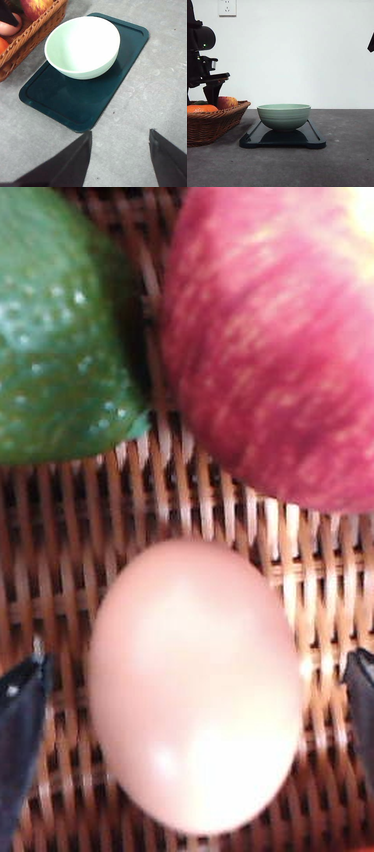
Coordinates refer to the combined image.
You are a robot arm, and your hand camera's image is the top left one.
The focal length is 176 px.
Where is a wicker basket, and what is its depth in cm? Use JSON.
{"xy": [29, 35], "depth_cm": 33.4}
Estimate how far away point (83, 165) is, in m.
0.101
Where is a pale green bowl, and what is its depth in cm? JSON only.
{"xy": [82, 44], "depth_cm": 36.4}
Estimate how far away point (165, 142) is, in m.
0.103
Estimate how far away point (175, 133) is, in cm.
28.7
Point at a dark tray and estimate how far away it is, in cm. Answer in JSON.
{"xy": [89, 101], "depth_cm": 32.0}
